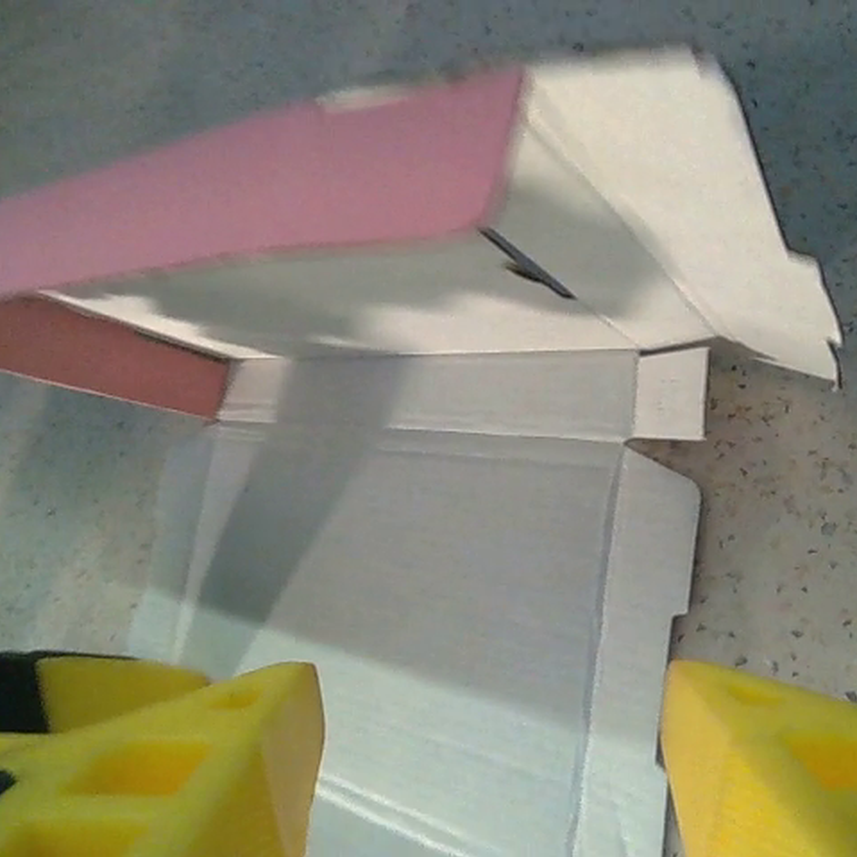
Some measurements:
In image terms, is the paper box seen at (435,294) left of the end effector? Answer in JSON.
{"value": true}
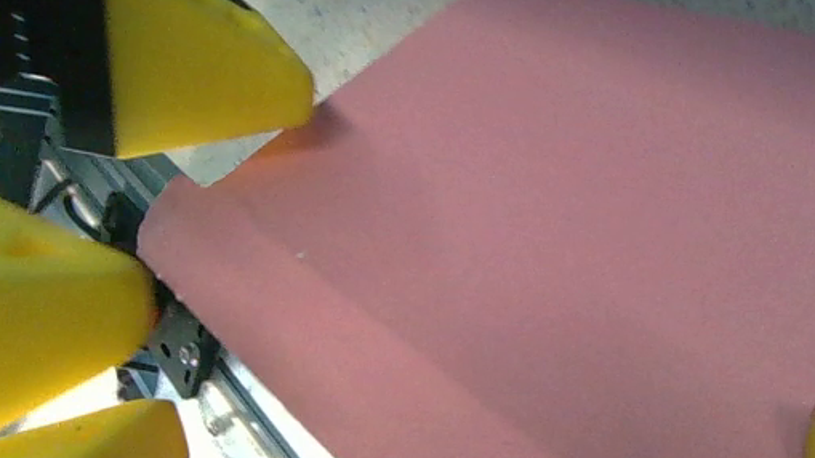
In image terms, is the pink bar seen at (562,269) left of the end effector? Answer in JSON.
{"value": false}
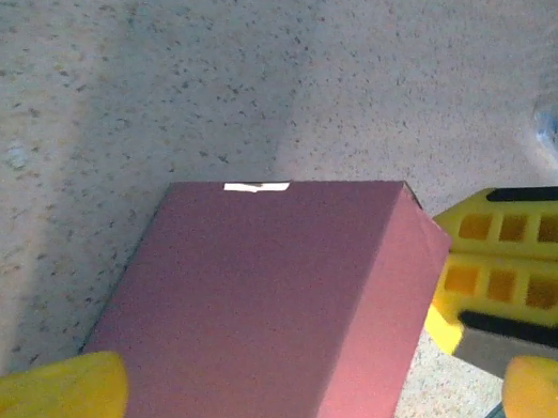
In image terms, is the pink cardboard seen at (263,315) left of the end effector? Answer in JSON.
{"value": true}
